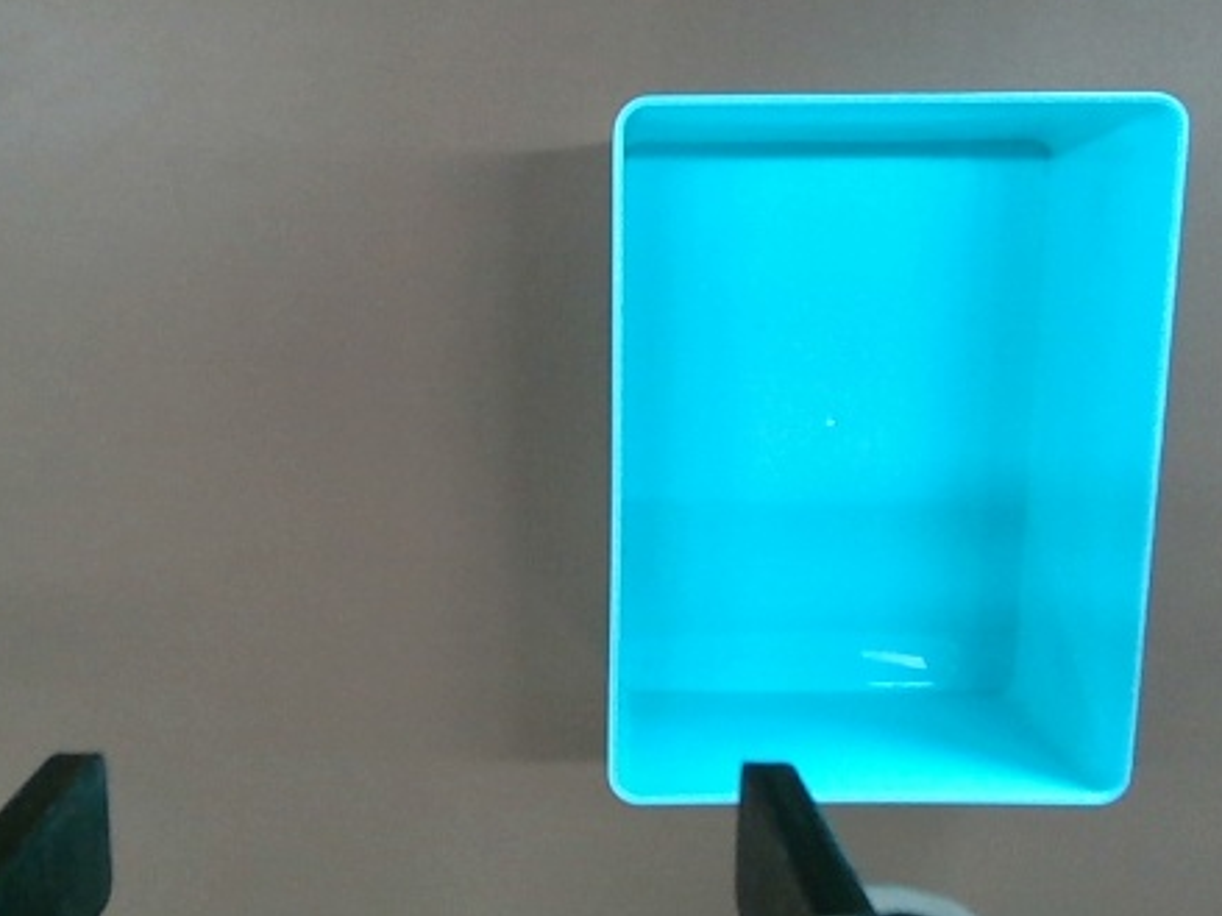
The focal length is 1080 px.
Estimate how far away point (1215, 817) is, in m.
0.595
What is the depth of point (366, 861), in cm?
61.0
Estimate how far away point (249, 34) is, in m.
0.548
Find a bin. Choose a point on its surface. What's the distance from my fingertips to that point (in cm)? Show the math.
Where the fingertips would meet: at (434, 783), depth ~ 16.4 cm
Bin: at (1095, 441), depth ~ 51.7 cm
Ahead = object depth - fingertip depth = 51.7 - 16.4 = 35.3 cm
Right of the fingertips ~ 29.6 cm
Down from the fingertips ~ -3.6 cm
Distance = sqrt(ahead**2 + right**2 + down**2) = sqrt(35.3**2 + 29.6**2 + (-3.6)**2) = 46.2 cm
